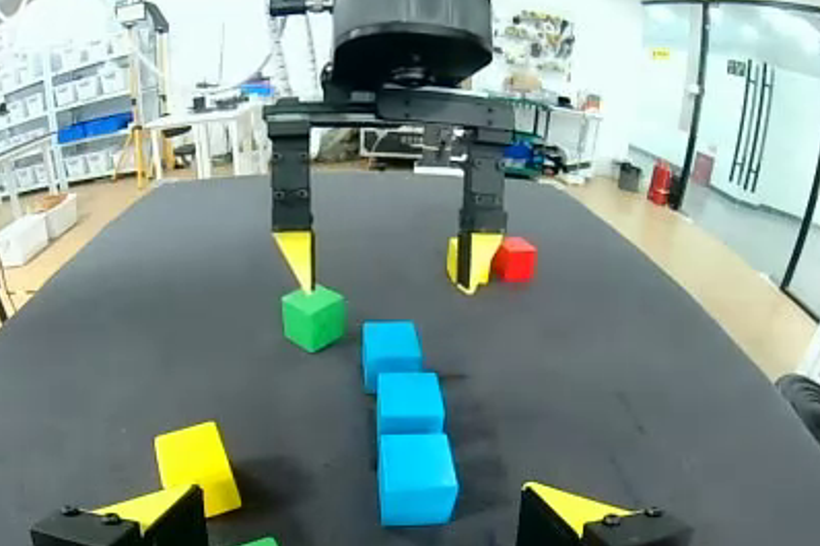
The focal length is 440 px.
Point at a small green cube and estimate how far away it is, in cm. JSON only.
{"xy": [312, 316], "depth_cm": 26.5}
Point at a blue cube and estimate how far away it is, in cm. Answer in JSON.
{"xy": [417, 474], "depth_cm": 16.9}
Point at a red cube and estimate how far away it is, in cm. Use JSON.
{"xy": [518, 258], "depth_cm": 36.3}
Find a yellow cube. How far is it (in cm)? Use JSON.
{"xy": [192, 456], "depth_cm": 16.7}
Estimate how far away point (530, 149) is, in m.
3.826
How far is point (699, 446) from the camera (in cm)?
21.3
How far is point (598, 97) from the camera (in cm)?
373.6
